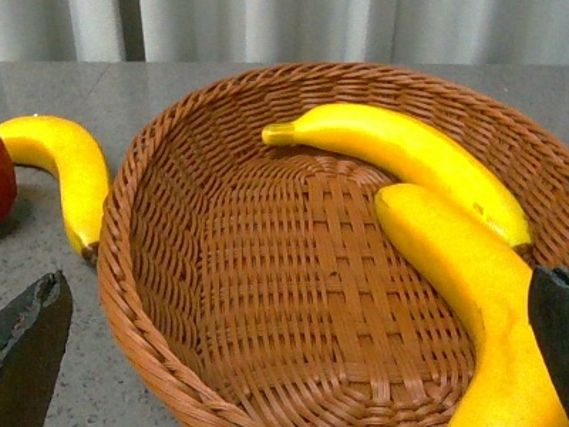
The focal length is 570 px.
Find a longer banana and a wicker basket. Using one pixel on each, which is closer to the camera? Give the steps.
Longer banana: at (386, 138), depth ~ 38.6 cm
Wicker basket: at (262, 305), depth ~ 29.6 cm
Depths: 29.6 < 38.6
Answer: wicker basket
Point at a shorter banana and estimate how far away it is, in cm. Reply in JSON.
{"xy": [57, 145], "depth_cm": 40.1}
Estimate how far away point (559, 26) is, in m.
0.637
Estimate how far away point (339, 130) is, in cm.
40.3
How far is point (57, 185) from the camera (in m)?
0.415
